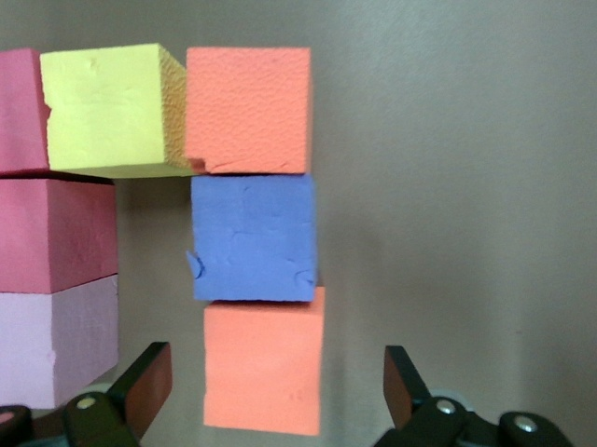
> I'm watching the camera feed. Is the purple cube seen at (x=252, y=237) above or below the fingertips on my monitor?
In the camera image, the purple cube seen at (x=252, y=237) is above the fingertips.
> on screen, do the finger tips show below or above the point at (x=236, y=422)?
The finger tips appear above the point at (x=236, y=422) in the photo.
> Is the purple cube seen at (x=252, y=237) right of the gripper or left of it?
Left.
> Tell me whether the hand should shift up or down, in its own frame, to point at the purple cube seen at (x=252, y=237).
Shift up.
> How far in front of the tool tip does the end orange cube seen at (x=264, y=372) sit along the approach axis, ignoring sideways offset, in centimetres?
Estimated 1.1 centimetres.
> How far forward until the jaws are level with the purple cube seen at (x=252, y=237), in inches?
Approximately 0.6 inches.
